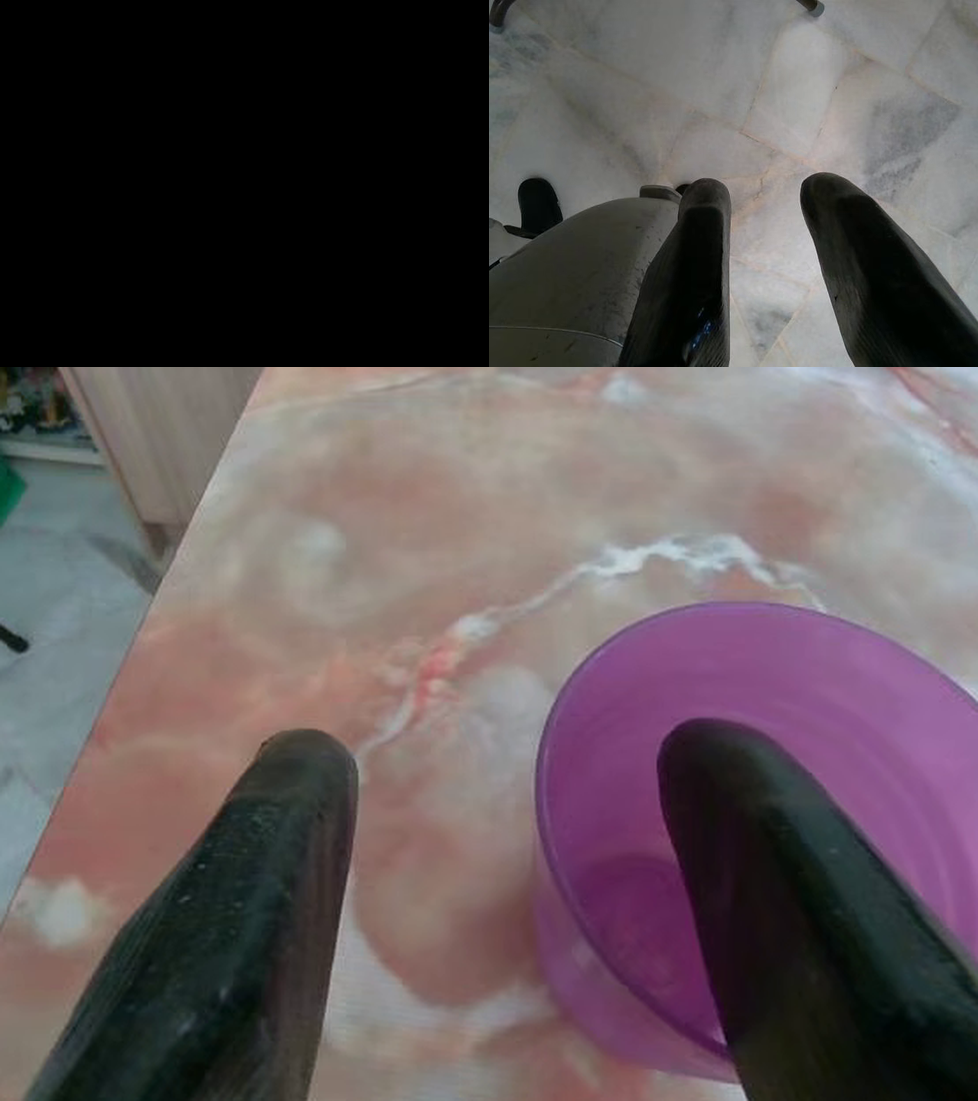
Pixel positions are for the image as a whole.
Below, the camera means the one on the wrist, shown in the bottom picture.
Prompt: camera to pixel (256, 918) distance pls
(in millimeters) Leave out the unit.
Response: 63

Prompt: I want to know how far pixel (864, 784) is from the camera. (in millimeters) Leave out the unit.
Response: 134

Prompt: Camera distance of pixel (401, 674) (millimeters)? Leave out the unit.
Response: 210

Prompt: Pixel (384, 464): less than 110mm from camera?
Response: no

